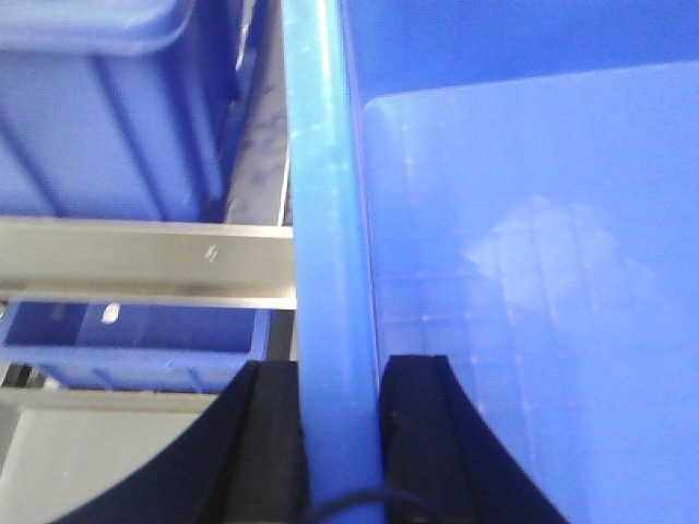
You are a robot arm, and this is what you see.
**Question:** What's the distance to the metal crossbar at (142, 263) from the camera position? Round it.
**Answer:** 0.40 m.

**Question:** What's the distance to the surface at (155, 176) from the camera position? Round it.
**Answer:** 0.33 m.

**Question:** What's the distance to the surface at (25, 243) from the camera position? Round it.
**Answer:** 0.39 m.

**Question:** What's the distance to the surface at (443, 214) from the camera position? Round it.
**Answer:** 0.29 m.

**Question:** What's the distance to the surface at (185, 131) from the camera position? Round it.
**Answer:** 0.31 m.

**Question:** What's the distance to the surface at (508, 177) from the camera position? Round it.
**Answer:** 0.30 m.

